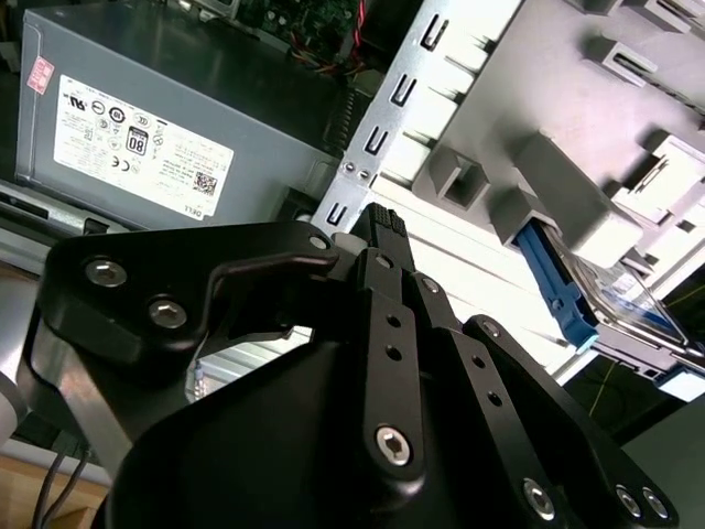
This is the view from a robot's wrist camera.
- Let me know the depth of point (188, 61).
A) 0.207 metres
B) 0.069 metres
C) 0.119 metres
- A
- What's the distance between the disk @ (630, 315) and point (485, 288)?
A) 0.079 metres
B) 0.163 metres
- B
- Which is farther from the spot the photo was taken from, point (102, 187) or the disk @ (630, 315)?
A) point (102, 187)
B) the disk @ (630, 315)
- B
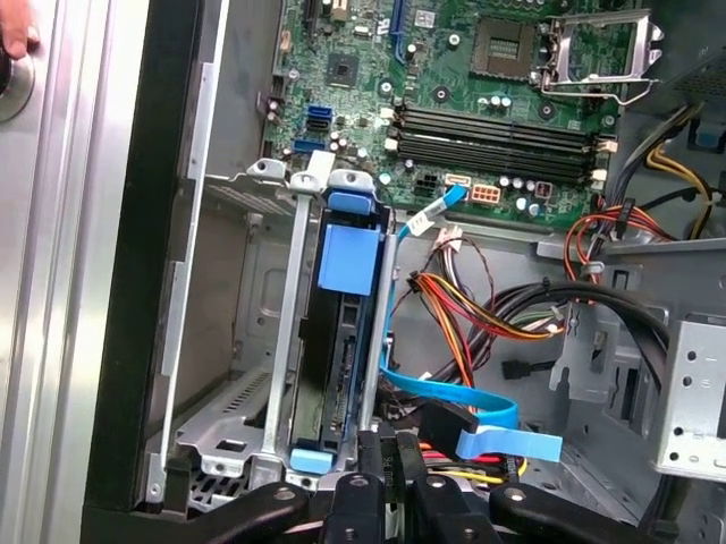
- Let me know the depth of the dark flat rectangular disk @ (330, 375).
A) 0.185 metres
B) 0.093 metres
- A
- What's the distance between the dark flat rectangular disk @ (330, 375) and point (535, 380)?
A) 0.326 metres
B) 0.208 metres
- B
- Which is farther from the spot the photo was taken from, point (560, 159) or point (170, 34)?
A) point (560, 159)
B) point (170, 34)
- A
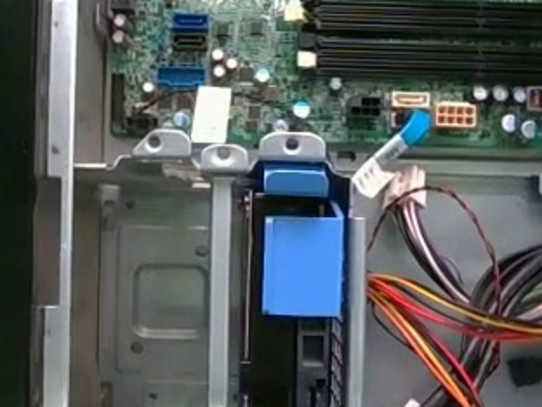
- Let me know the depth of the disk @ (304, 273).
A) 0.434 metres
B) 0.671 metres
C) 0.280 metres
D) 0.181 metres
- D
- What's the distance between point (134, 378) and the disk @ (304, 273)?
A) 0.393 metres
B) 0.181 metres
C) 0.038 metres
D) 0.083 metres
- B
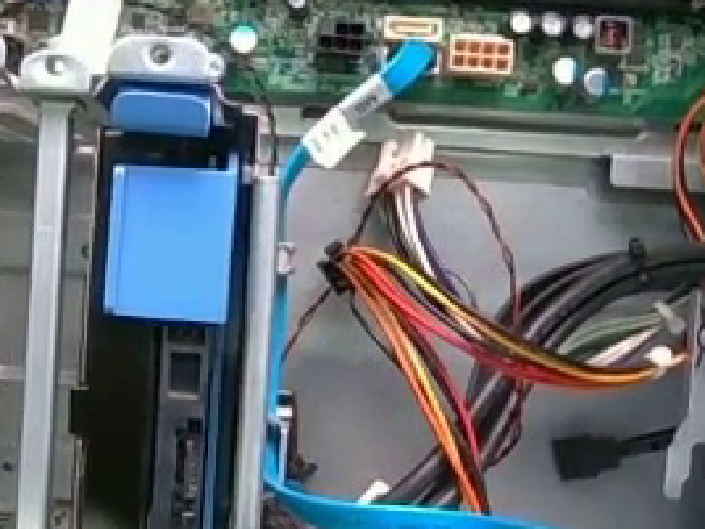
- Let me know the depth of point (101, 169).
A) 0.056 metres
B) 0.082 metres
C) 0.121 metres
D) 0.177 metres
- D
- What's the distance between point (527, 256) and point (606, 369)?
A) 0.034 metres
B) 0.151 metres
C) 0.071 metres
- C
